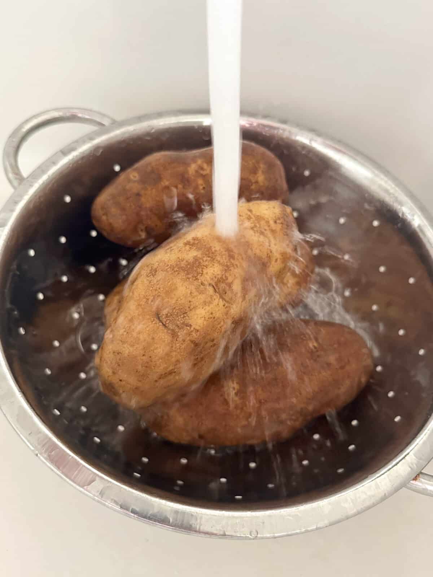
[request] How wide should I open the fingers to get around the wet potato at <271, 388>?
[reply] 5.6 cm
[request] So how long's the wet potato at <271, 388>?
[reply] 12.0 cm
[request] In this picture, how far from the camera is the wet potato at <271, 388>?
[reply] 37.1 cm
